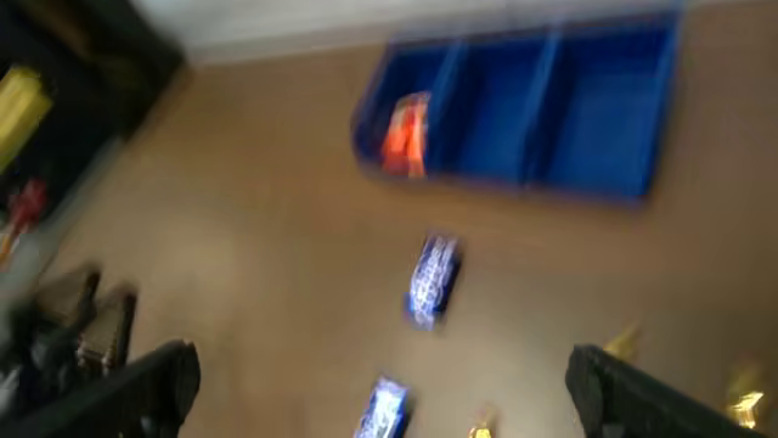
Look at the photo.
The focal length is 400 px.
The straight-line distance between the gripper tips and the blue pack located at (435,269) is 30.0 cm.
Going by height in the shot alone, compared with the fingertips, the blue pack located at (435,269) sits higher.
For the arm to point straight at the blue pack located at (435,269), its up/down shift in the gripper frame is 15.4 cm down.
